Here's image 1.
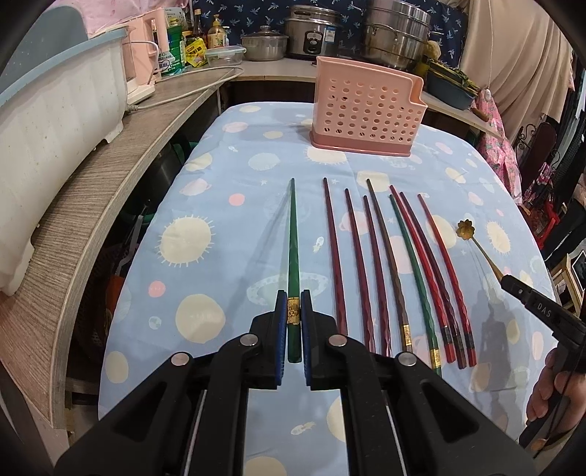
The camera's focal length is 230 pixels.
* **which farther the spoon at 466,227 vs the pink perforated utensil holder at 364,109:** The pink perforated utensil holder.
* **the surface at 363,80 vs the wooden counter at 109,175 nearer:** The wooden counter at 109,175.
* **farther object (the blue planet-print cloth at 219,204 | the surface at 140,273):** The blue planet-print cloth at 219,204.
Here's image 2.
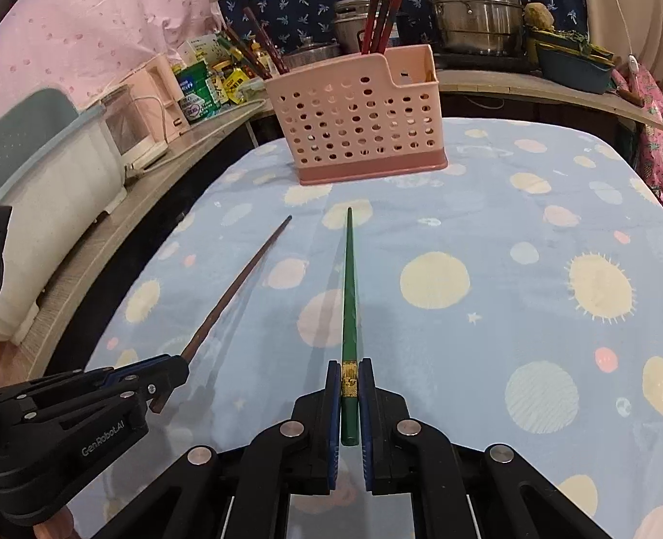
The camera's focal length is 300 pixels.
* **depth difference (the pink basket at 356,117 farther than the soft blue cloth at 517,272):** 4.1 inches.
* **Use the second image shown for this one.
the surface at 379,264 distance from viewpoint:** 9.3 inches.
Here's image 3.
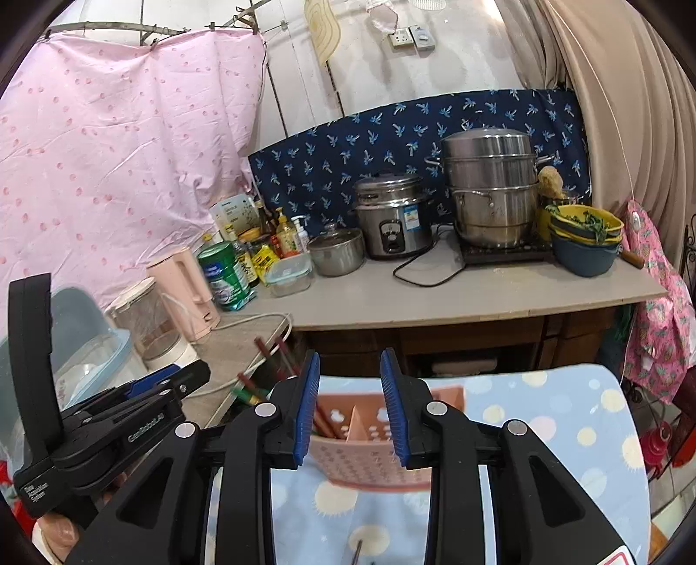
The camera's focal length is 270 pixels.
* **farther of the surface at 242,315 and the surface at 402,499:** The surface at 242,315.
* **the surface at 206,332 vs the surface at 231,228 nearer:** The surface at 206,332.
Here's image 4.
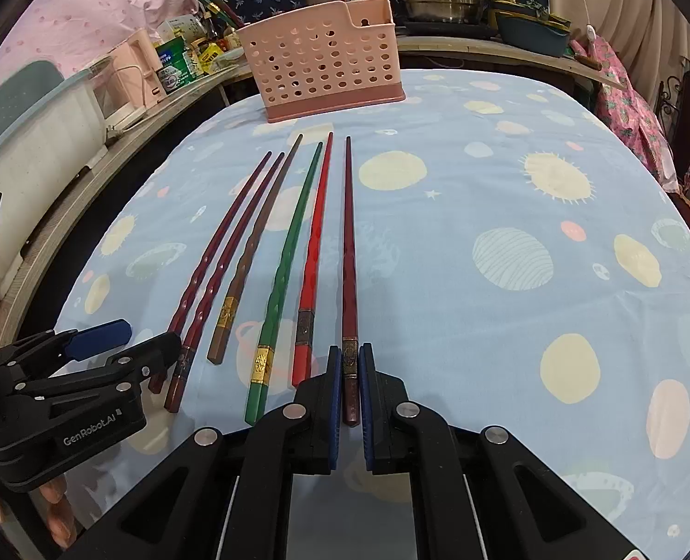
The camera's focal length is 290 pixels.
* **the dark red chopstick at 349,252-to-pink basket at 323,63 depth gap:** 4.0 inches.
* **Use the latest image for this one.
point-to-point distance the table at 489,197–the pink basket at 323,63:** 10.0 inches.
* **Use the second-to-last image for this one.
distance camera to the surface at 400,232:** 31.2 inches.
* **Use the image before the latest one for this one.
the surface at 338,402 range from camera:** 11.7 inches.
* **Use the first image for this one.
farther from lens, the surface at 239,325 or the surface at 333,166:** The surface at 333,166.
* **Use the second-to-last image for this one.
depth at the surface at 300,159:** 40.6 inches.
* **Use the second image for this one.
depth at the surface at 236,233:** 13.1 inches.
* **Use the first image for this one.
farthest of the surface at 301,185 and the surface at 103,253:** The surface at 103,253.
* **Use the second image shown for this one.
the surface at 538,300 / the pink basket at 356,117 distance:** 10.0 inches.
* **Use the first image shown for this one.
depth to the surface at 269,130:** 14.6 inches.
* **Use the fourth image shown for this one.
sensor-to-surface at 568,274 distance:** 4.9 inches.
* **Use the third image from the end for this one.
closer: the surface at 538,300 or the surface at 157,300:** The surface at 538,300.
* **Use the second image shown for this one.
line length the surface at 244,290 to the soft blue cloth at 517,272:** 9.0 inches.
